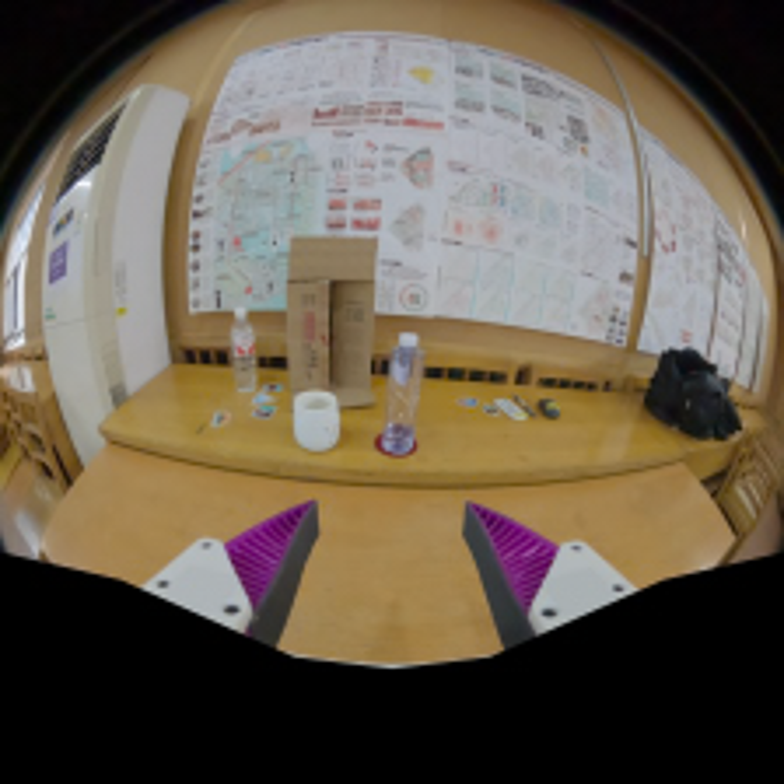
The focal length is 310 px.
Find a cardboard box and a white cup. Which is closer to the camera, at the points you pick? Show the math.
Cardboard box: at (330, 320), depth ≈ 78.1 cm
White cup: at (316, 414), depth ≈ 53.6 cm
Compare the depths: 53.6 < 78.1
Answer: white cup
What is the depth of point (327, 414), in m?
0.545
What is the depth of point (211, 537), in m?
0.405
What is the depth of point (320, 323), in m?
0.721
